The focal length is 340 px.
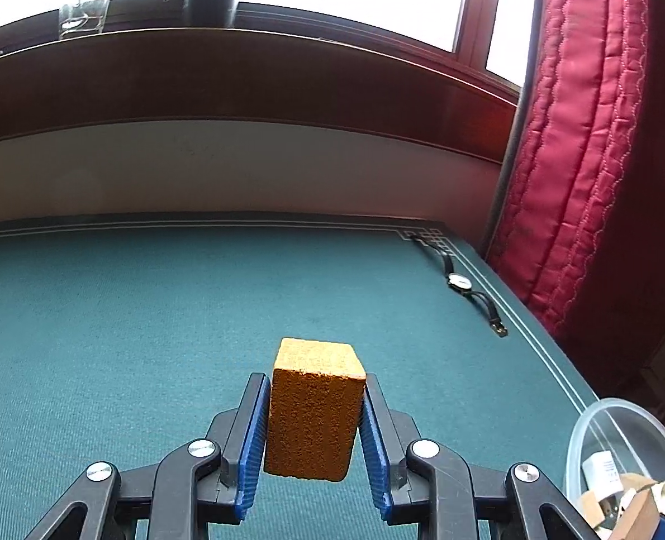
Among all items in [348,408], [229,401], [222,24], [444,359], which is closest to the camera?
[348,408]

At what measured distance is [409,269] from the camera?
0.397 m

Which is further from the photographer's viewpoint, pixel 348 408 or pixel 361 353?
pixel 361 353

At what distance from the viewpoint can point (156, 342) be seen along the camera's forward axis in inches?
9.07

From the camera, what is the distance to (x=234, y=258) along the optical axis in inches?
13.47

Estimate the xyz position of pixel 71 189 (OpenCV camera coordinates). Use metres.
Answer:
(-0.318, -0.106, 0.328)

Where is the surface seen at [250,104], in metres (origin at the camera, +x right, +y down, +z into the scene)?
(-0.092, -0.193, 0.358)

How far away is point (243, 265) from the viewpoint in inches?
13.22

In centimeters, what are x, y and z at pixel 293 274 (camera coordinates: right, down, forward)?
(-3.9, 0.4, 34.0)

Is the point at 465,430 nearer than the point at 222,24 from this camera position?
Yes

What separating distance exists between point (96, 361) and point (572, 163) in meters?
0.512

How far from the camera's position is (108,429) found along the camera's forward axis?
0.533 ft

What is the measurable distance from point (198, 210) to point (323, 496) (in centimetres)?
35.8

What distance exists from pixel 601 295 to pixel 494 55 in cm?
52.2

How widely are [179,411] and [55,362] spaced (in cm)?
10.9

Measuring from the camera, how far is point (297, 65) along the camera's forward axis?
0.347 meters

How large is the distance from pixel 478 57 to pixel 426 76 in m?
0.274

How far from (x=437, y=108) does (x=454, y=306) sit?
277 millimetres

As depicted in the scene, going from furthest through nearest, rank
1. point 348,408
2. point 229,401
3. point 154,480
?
point 229,401 > point 348,408 > point 154,480

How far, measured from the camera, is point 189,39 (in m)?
0.289

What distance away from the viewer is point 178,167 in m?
0.370

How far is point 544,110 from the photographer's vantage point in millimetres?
348

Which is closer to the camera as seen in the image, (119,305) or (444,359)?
(119,305)
